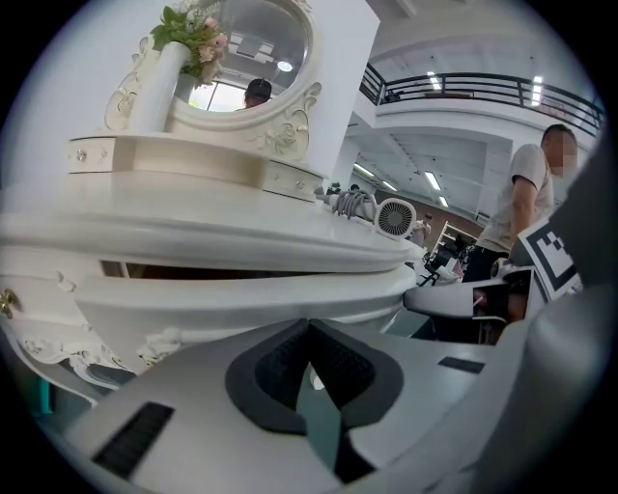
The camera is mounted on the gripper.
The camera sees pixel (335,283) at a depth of 0.127 m.
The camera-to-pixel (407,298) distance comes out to 0.126 m.
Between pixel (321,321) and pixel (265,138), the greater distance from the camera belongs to pixel (265,138).
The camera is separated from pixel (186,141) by 0.215 m.
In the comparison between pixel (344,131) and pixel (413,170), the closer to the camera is pixel (344,131).
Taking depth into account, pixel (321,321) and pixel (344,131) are 0.700 m apart.
